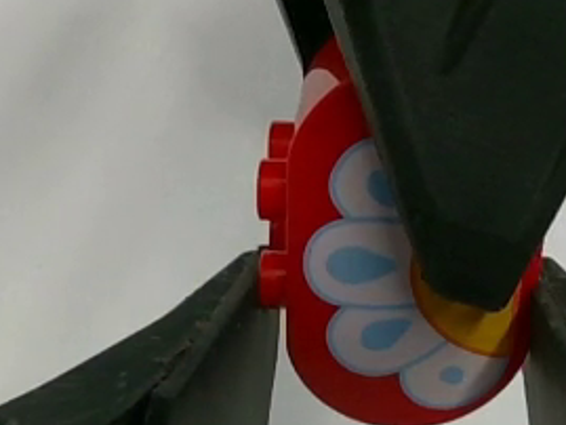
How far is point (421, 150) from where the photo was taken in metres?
0.098

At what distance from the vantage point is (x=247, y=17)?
0.337 m

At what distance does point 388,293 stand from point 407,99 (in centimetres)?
3.8

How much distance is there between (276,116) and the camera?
33.7cm

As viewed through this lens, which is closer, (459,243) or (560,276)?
(459,243)

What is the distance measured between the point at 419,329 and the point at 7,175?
0.249 metres

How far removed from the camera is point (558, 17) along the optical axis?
95mm

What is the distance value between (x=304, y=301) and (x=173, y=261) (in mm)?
216

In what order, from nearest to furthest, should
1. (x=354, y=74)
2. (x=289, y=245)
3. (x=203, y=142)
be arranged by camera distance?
(x=354, y=74) → (x=289, y=245) → (x=203, y=142)

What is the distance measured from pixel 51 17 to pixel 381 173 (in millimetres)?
256

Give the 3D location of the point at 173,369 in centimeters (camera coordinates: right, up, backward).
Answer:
(-1.2, -1.7, -9.7)

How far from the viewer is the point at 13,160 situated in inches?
13.34

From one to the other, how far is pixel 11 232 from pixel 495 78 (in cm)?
27.4

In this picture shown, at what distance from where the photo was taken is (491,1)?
9.3 cm

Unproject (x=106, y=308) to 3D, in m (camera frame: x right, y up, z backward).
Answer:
(-0.066, -0.036, -0.338)

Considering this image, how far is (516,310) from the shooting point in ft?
0.407

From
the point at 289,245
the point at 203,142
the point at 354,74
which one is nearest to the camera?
the point at 354,74

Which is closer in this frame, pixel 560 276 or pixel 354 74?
pixel 354 74

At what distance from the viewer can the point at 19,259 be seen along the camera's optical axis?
0.339 metres

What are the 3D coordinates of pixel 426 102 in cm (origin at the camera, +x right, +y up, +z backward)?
(1.7, 1.3, -9.6)

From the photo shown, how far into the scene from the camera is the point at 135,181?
1.108 ft

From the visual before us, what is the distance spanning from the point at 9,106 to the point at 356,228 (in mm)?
251

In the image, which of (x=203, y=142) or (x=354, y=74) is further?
(x=203, y=142)
